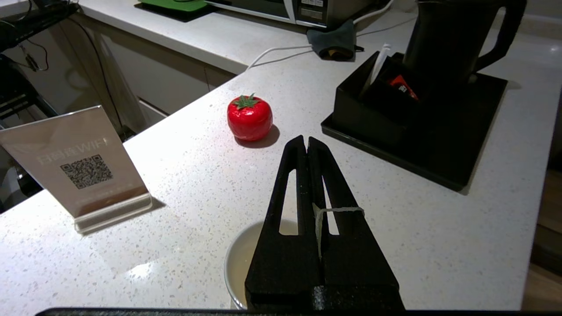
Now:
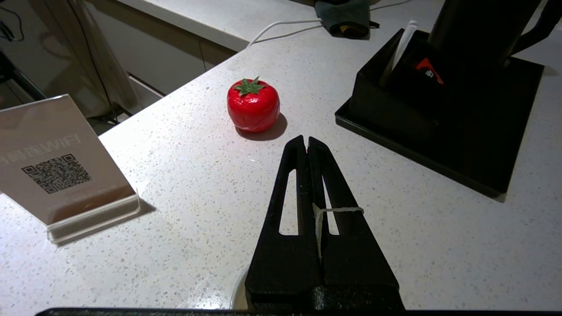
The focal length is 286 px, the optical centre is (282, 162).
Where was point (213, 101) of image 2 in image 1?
[215, 116]
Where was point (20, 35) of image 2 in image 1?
[45, 65]
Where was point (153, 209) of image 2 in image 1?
[163, 205]
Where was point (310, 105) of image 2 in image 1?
[300, 117]
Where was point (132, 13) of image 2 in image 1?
[145, 44]
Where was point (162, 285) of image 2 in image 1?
[170, 264]
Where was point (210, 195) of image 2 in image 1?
[212, 193]
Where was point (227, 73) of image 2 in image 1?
[228, 93]
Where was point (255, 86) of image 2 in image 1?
[251, 101]
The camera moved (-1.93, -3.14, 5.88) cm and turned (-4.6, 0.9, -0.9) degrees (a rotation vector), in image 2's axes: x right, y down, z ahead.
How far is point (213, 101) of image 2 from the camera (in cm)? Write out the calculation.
Match in image 1: (215, 116)
Lens distortion: small
With the camera's turn undone = (215, 116) rotated by (4.6, -0.9, 0.9) degrees = (210, 91)
Disparity in y = 91 - 101 = -10 px
Pixels from centre = 91 - 162 = -71 px
Depth = (focal length · move down - pixels from centre · move ahead) / disparity = (286 · (-3.14) - (-71) · 5.88) / (-10) = (-898.04 - (-417.48)) / (-10) = -480.56 / (-10) = 48.1 cm
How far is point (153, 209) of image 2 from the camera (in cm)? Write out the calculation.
Match in image 1: (163, 205)
Lens distortion: small
With the camera's turn undone = (163, 205) rotated by (4.6, -0.9, 0.9) degrees = (158, 180)
Disparity in y = 180 - 209 = -29 px
Pixels from centre = 180 - 162 = 18 px
Depth = (focal length · move down - pixels from centre · move ahead) / disparity = (286 · (-3.14) - 18 · 5.88) / (-29) = (-898.04 - 105.84) / (-29) = -1003.88 / (-29) = 34.6 cm
